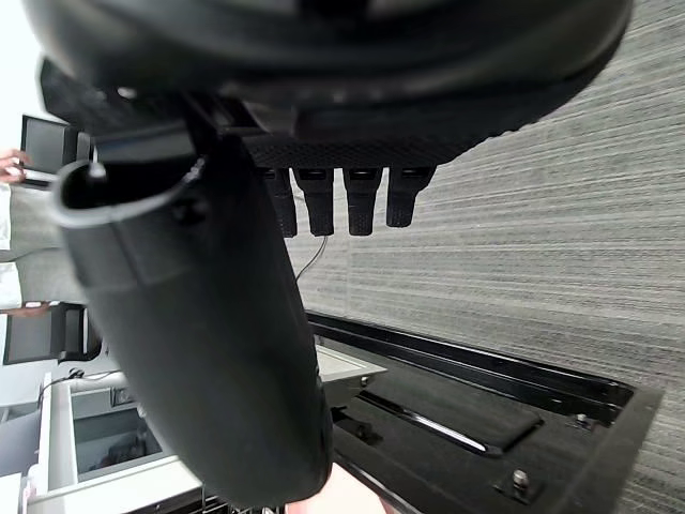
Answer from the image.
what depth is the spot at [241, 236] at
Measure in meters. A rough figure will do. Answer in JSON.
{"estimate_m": 0.05}
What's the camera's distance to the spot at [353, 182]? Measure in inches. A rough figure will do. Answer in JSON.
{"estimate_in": 6}
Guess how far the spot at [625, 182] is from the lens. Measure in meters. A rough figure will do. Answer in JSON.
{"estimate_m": 0.53}
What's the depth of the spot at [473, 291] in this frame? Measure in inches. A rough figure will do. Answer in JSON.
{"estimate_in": 28}
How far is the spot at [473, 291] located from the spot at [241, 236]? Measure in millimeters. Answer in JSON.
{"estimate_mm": 739}
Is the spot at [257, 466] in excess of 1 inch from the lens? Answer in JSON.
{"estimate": true}
